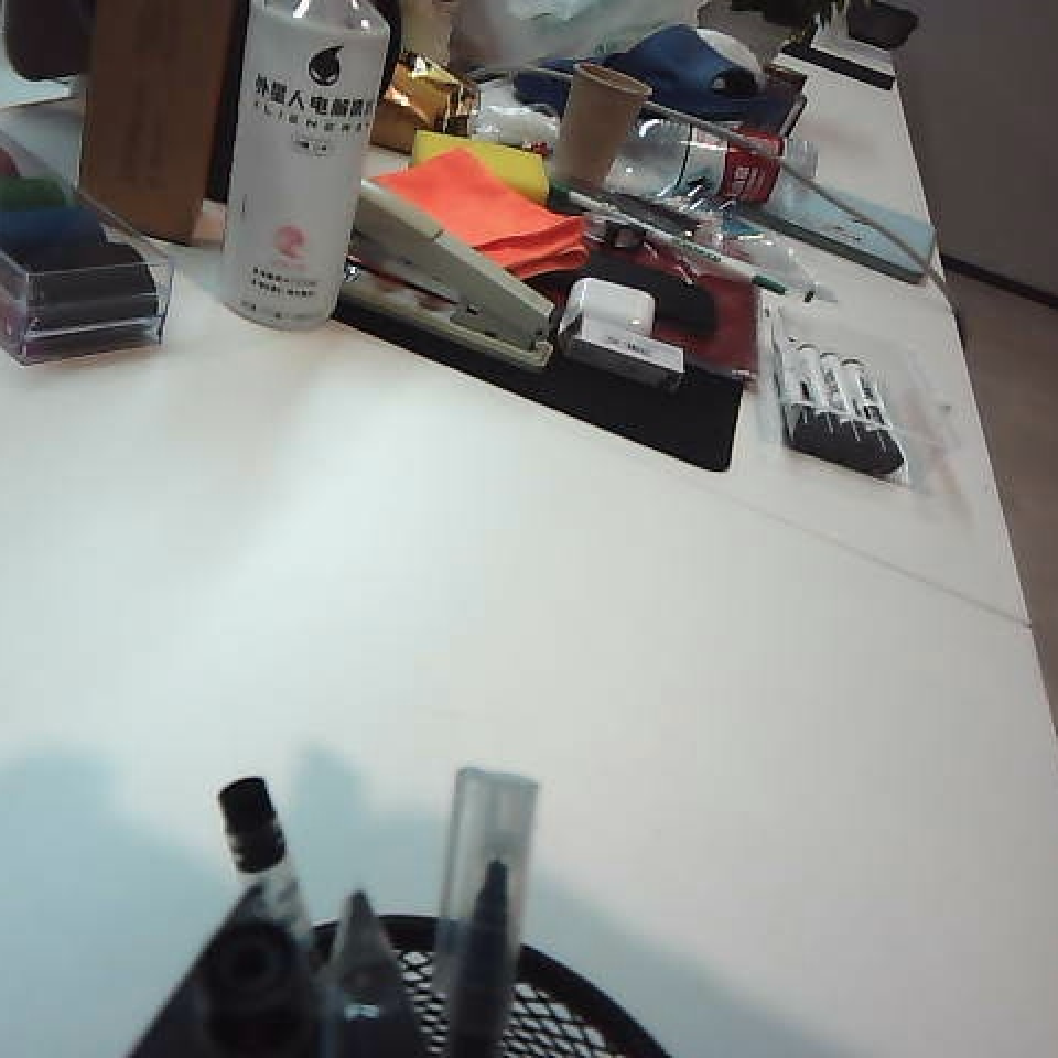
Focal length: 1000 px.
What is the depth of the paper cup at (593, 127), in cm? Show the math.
True size: about 5.7 cm
Edges: (564, 117), (624, 138)
Size in the image = sqrt((624 - 564)^2 + (138 - 117)^2) = 64 px
Depth = focal length * true size / size in the image = 1000 * 5.7 / 64 = 89.1 cm
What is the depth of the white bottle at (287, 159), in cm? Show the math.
True size: about 6.1 cm
Edges: (235, 152), (360, 169)
Size in the image = sqrt((360 - 235)^2 + (169 - 152)^2) = 126 px
Depth = focal length * true size / size in the image = 1000 * 6.1 / 126 = 48.4 cm
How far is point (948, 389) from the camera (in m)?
0.740
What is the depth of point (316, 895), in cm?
27.1
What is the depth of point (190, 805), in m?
0.283
